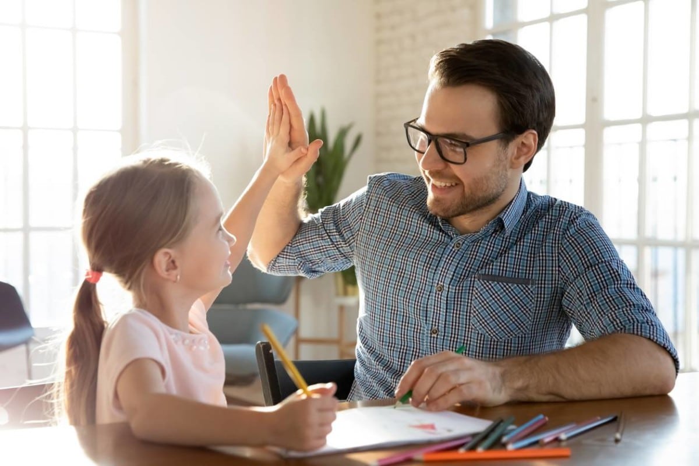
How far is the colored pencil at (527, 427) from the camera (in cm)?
124.8
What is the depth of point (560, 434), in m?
1.207
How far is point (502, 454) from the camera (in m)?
1.112
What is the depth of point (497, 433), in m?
1.186
